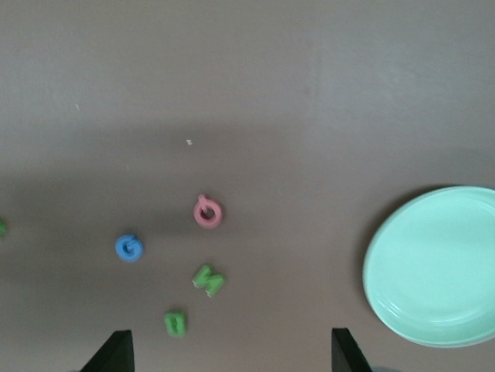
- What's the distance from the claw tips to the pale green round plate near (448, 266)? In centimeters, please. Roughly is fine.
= 34
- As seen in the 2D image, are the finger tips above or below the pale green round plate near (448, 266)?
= below
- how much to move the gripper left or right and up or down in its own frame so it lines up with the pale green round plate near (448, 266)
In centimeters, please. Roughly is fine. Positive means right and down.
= (25, 3)
